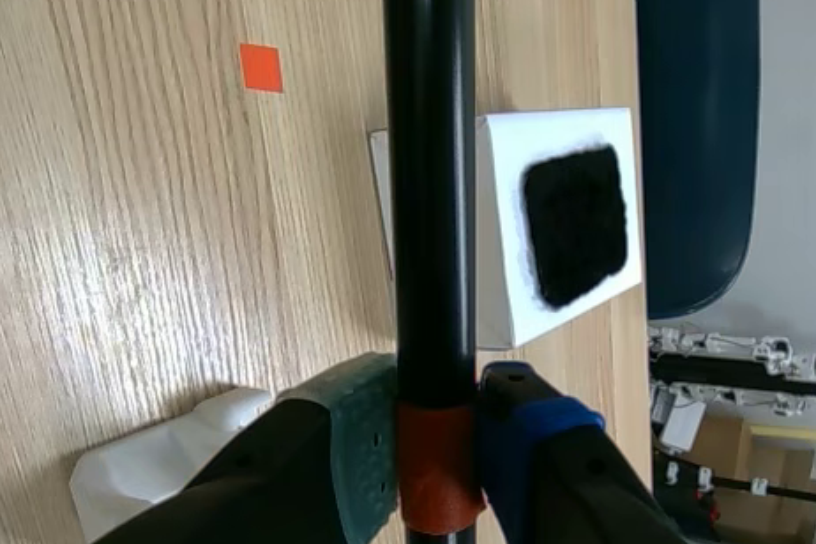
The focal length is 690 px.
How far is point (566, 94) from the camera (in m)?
0.51
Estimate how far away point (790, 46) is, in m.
1.44
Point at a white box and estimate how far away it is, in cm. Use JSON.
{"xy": [513, 140], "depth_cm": 33.0}
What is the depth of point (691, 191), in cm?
62.9
